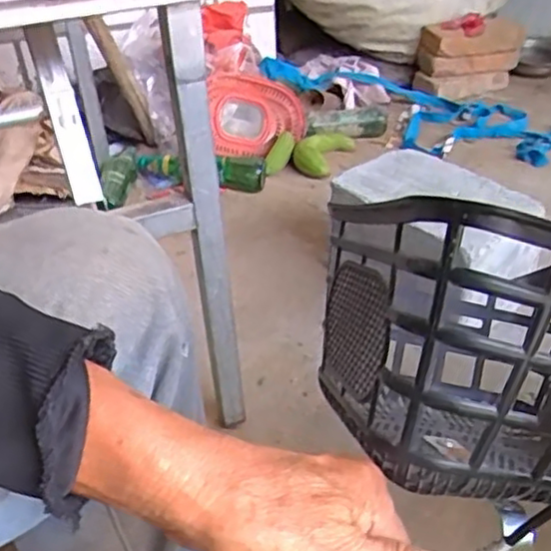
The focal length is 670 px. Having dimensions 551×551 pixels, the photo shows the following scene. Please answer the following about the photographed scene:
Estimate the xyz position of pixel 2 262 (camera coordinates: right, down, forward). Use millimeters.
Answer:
(-136, -7, 338)

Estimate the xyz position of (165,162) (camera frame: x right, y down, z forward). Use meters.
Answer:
(-0.226, -0.232, 1.395)

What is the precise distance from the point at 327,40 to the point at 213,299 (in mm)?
1368

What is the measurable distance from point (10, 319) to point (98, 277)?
0.064 metres

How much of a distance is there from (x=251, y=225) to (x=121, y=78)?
484mm

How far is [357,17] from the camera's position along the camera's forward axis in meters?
1.692

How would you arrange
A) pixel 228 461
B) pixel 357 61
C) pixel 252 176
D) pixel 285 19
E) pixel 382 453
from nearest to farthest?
pixel 228 461 < pixel 382 453 < pixel 252 176 < pixel 357 61 < pixel 285 19

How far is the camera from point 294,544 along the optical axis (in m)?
0.253

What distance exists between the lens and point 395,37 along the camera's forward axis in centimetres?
170.5

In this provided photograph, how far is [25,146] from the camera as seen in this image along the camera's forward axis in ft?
4.111

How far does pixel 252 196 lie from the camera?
1.362 m

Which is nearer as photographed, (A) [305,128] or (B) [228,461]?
(B) [228,461]

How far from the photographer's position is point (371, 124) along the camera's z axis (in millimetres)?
1545

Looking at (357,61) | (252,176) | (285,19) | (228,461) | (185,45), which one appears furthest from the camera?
(285,19)

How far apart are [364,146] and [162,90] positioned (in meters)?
0.471

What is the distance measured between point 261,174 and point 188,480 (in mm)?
1131

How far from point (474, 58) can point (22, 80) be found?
108.2 cm

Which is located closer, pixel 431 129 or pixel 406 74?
pixel 431 129

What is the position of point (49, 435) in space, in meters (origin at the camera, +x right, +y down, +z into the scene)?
(-0.084, 0.059, 0.250)

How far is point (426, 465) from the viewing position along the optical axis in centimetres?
28.4

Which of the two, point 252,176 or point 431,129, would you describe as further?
point 431,129

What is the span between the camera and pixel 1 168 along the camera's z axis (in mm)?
1252

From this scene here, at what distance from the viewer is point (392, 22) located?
165.7cm
